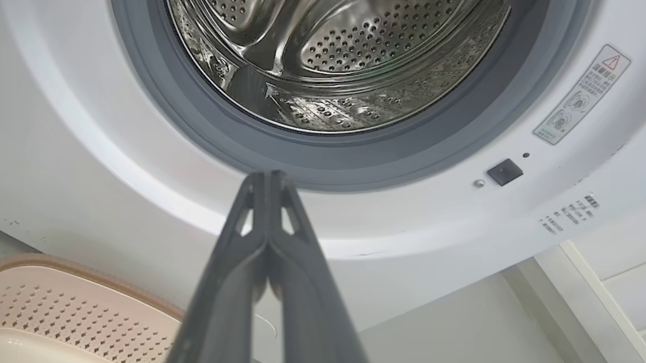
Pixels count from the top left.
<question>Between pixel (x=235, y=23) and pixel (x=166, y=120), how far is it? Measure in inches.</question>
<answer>Just about 15.5 inches.</answer>
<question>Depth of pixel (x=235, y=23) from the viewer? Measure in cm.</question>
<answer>Depth: 67.5 centimetres.</answer>
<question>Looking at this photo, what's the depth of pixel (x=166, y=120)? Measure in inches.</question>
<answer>It's about 13.8 inches away.</answer>
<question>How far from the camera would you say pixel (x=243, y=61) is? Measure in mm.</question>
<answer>Depth: 703 millimetres.</answer>
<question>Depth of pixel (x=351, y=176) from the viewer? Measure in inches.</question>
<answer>15.1 inches, roughly.</answer>
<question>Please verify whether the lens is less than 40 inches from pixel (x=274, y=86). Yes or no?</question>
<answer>Yes.</answer>
